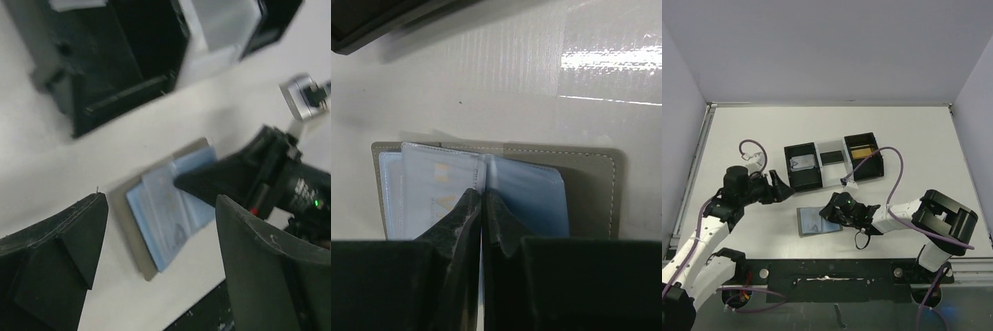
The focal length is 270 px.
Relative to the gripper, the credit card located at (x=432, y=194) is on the left.
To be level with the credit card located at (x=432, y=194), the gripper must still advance 17mm.
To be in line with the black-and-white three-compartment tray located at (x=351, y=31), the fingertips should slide 77mm left.
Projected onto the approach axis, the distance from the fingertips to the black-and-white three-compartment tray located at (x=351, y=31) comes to 78mm.
